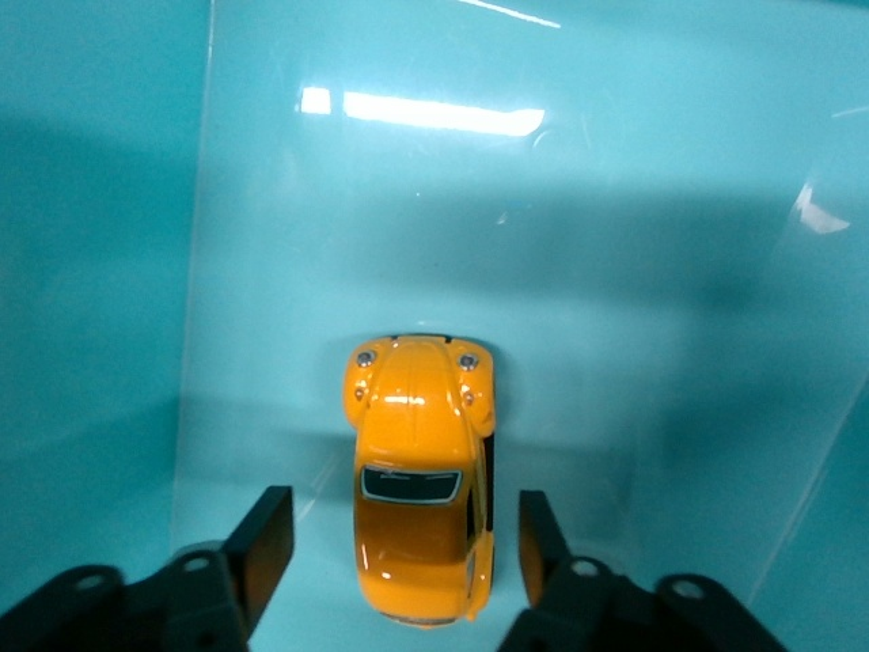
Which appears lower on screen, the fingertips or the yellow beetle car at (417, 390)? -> The fingertips.
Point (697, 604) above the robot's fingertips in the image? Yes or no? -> No.
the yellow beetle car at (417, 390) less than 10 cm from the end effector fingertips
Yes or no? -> Yes.
